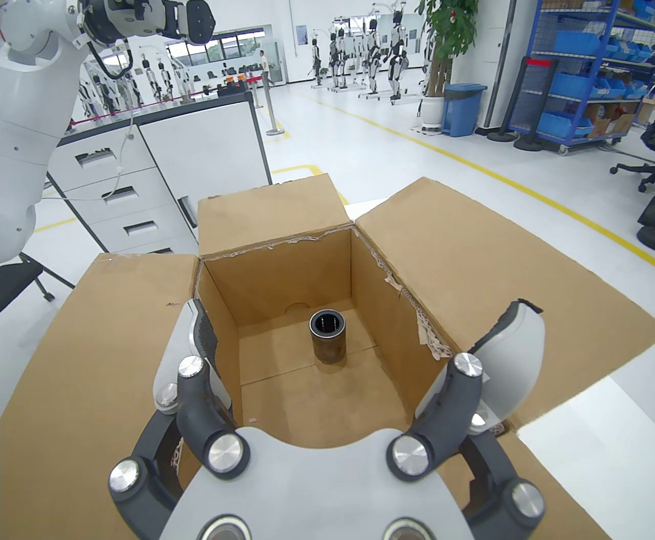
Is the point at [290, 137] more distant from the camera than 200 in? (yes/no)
no
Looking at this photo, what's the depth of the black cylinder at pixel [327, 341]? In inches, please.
13 in
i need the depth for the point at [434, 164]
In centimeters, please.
253 cm
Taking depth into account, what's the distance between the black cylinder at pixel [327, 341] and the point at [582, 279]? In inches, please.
11 in
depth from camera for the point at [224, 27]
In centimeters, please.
407 cm
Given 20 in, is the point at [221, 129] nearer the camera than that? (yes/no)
no
